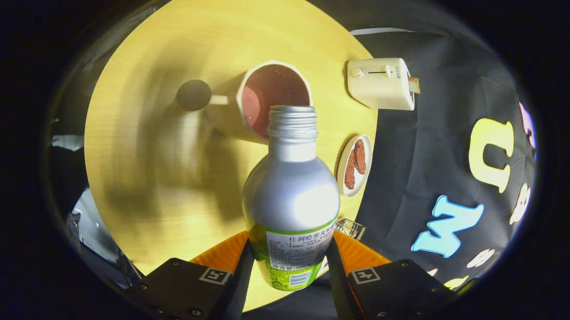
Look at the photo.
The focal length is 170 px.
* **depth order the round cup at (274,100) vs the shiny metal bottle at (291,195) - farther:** the round cup
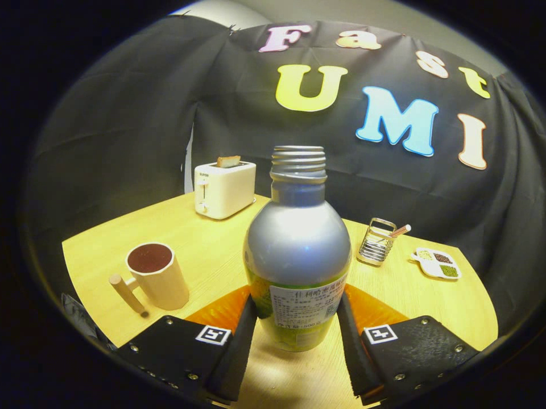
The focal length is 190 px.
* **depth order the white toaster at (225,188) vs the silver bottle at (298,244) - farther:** the white toaster
